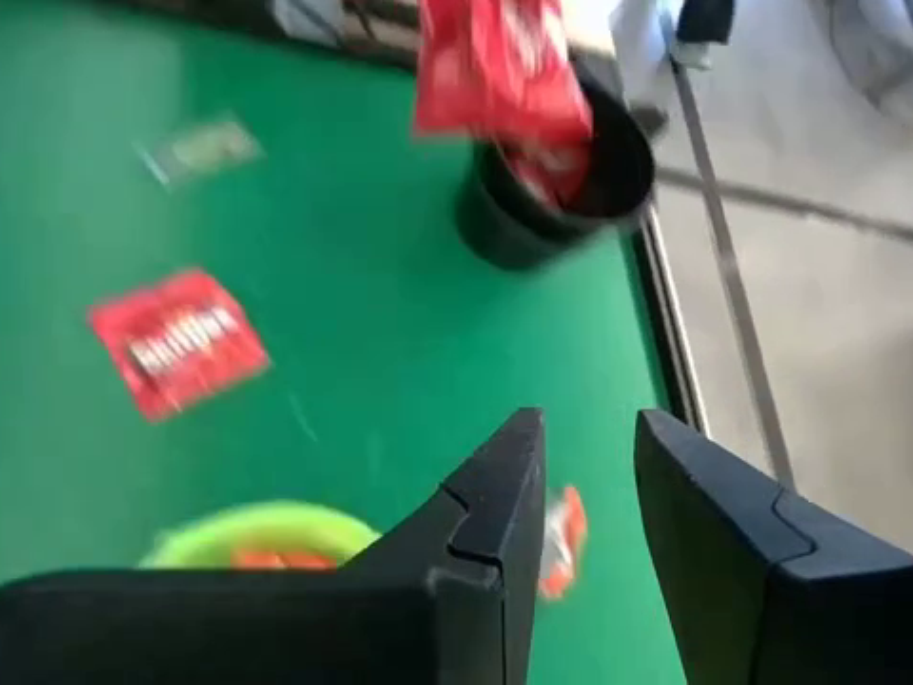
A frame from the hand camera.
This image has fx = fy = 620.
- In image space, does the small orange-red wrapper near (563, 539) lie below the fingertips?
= yes
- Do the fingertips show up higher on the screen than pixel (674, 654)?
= yes
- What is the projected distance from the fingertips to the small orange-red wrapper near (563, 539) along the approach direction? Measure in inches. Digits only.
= 10.7
